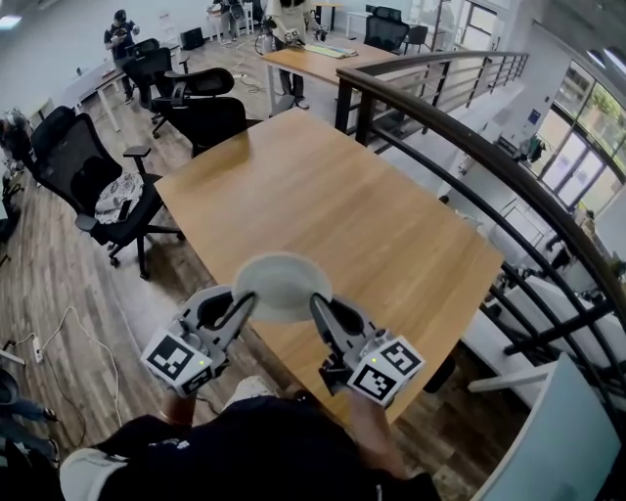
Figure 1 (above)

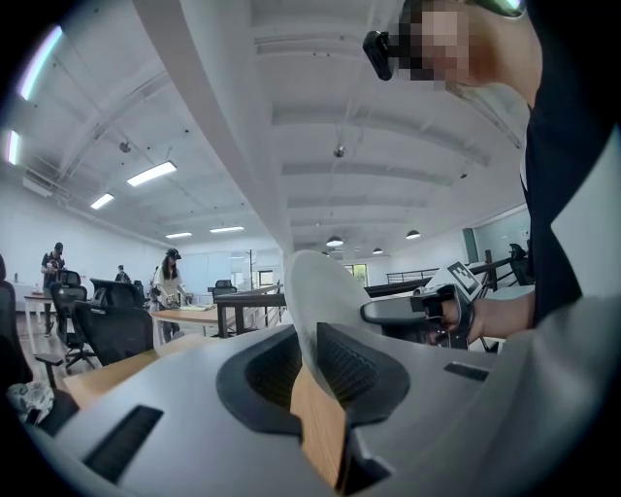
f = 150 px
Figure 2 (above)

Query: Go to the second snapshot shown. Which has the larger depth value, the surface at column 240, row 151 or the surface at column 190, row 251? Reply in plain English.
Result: The surface at column 190, row 251 is further.
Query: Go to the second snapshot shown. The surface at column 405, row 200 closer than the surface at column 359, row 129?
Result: no
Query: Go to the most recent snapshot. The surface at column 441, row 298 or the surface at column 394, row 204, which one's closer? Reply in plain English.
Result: Pretty sure it's the surface at column 441, row 298.
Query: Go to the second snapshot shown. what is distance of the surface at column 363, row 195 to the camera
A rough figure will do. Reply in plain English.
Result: 4.7 meters.
